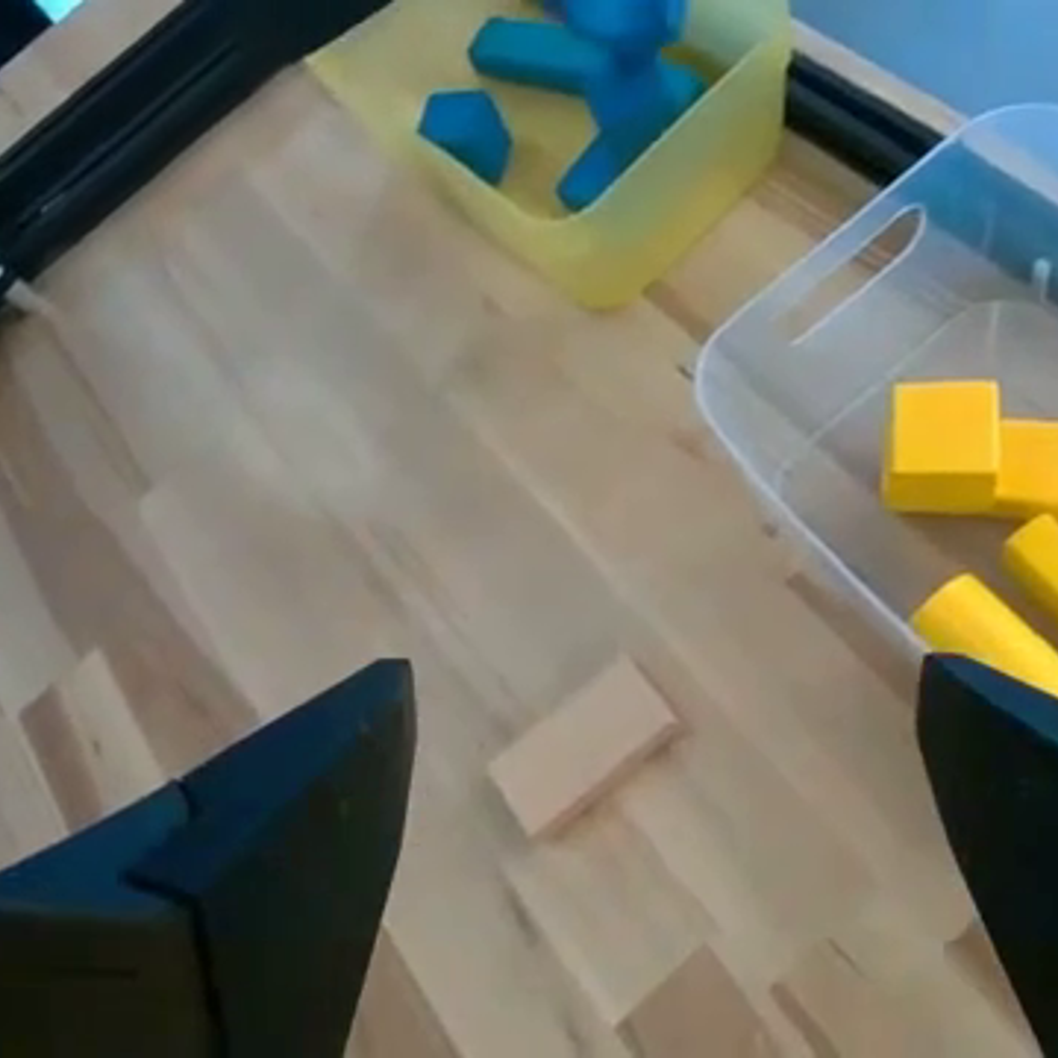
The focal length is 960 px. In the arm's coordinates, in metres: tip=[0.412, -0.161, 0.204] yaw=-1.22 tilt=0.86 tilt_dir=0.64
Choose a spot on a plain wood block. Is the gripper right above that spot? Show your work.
Plain wood block: pixel (583, 745)
Where the gripper would land: (831, 882)
Error right in the image ≈ -0.074 m
Error up in the image ≈ 0.043 m
Image right, in the arm's axes = (cos(yaw), sin(yaw)) = (cos(-1.22), sin(-1.22)) = (0.344, -0.939)
Image up, in the arm's axes = (-sin(yaw), cos(yaw)) = (0.939, 0.344)
Move = error right * image right + error up * image up = -0.074 * (0.344, -0.939) + 0.043 * (0.939, 0.344) = (0.015, 0.084) m
Goal = tip + move = (0.412, -0.161) + (0.015, 0.084) = (0.427, -0.077) m
Distance to move = sqrt(0.015^2 + 0.084^2) = 0.085 m
Lined up (within 0.02 m)? 0.085 >= 0.02, so no
